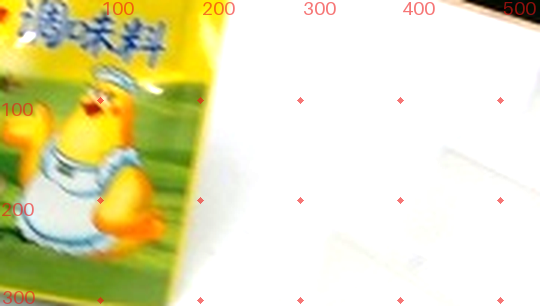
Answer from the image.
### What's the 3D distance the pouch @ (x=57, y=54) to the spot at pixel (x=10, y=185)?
The distance is about 0.056 m.

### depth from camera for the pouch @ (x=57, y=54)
Around 0.246 m.

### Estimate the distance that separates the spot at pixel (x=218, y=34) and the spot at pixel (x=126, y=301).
Approximately 0.117 m.

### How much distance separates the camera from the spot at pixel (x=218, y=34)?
The camera is 0.256 m from the spot at pixel (x=218, y=34).

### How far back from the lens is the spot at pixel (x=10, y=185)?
0.250 m, roughly.

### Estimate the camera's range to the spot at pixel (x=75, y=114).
About 0.250 m.

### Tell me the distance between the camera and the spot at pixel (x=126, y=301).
About 0.269 m from the camera.

